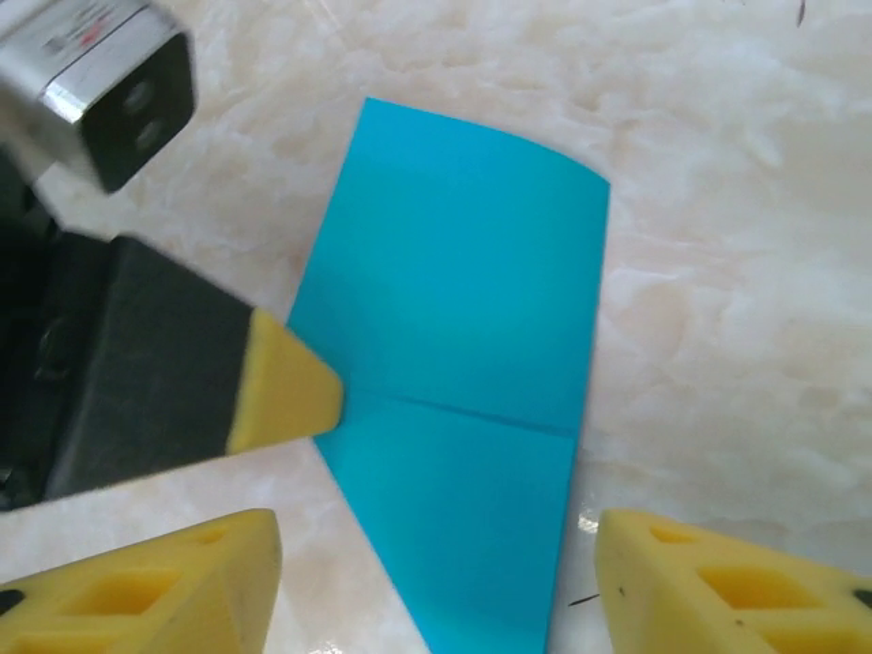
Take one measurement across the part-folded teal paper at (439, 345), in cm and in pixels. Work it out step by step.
Actual span ≈ 18.3 cm
Endpoints: (400, 592), (474, 125)
Apparent span = √((474 - 400)² + (592 - 125)²) = 473 px
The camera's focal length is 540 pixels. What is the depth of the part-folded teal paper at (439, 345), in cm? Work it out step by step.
Distance = focal length × actual span / apparent span = 540 × 18.3 / 473 = 20.9 cm
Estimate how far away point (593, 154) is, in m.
0.208
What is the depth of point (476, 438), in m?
0.177
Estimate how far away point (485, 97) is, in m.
0.241
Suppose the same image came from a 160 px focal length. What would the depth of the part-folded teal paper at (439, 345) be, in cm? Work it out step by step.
Distance = focal length × actual span / apparent span = 160 × 18.3 / 473 = 6.2 cm
